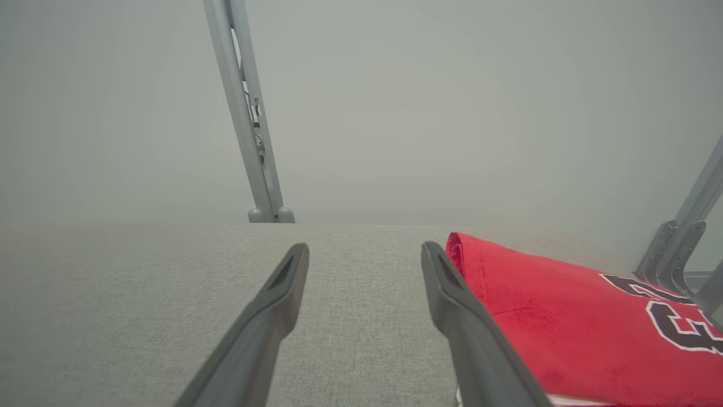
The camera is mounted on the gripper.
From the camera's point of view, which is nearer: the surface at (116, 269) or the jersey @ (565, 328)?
jersey @ (565, 328)
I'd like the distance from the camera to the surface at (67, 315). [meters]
0.244
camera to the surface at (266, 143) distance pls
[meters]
0.637
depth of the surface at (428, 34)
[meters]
0.502
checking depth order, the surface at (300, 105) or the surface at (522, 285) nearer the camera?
surface at (522, 285)
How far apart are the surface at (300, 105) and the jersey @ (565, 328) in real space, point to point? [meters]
0.580
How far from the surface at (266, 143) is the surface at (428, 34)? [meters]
0.399
